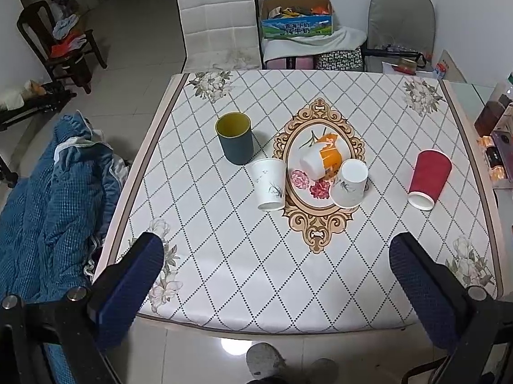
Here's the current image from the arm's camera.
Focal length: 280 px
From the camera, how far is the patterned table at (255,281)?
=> 46.9 centimetres
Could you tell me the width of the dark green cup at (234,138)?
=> 7.2 centimetres
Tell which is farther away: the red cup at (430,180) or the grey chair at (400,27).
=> the grey chair
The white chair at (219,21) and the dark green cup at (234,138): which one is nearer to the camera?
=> the dark green cup
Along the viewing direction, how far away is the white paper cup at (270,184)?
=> 52.5 centimetres
